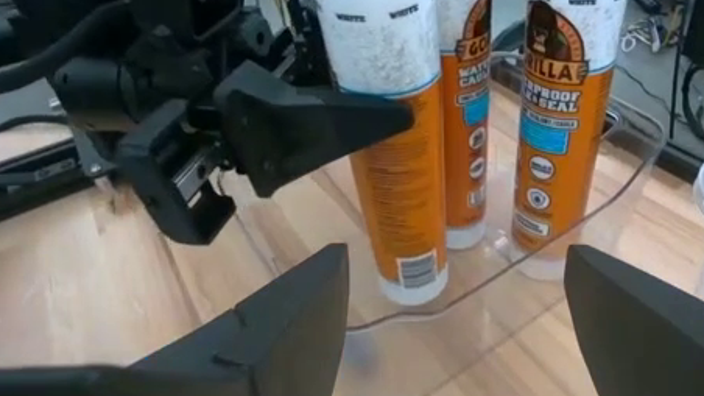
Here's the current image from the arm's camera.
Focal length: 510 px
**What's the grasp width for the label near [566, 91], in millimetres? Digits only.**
45

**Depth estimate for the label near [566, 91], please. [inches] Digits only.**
10.5

